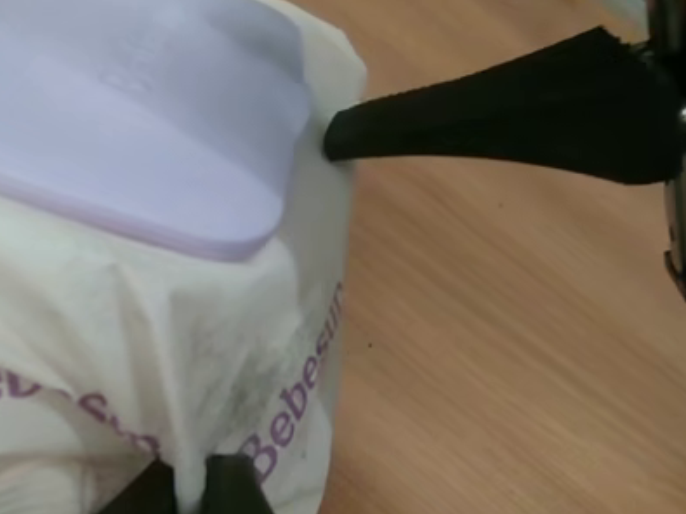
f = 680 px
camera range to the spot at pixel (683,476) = 10.8 inches
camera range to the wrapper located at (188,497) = 4.2 inches
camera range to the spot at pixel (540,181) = 14.3 inches
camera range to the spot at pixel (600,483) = 9.8 inches
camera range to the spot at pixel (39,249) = 4.4 inches
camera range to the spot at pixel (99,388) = 4.5 inches
